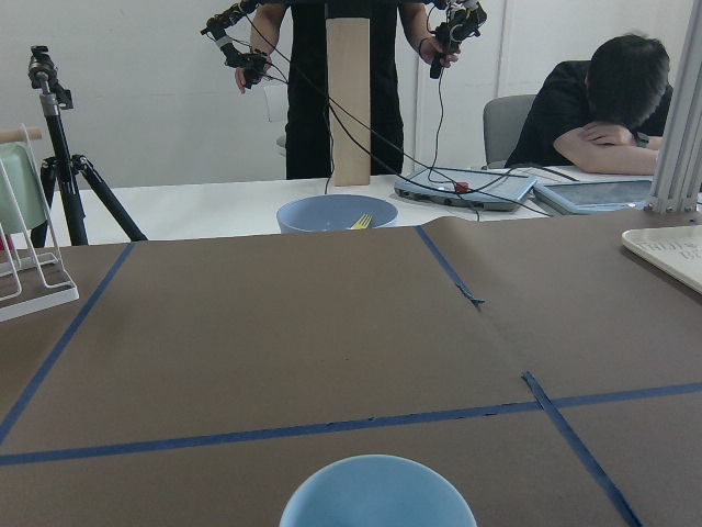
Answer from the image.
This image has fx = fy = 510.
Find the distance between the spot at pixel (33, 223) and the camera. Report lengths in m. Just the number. 0.550
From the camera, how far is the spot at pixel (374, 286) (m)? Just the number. 0.572
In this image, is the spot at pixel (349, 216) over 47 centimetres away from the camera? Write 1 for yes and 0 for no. 1
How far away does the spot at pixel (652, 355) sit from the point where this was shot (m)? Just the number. 0.443
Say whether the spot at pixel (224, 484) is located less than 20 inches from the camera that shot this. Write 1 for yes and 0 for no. 1
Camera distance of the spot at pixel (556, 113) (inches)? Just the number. 58.5
